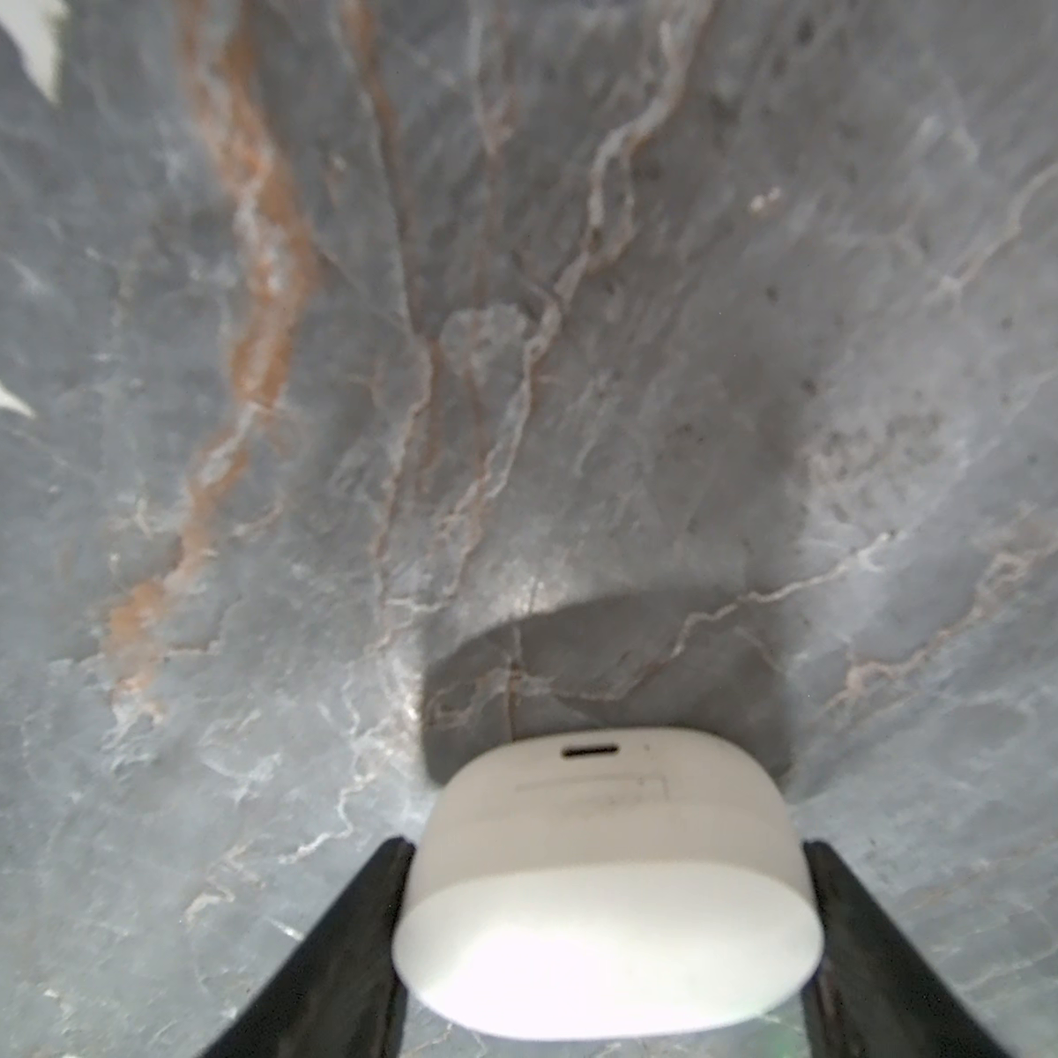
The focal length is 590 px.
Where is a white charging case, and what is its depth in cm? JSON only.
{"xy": [610, 905], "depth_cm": 7.3}
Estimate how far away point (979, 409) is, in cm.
7.0
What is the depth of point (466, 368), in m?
0.07
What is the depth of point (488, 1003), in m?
0.08
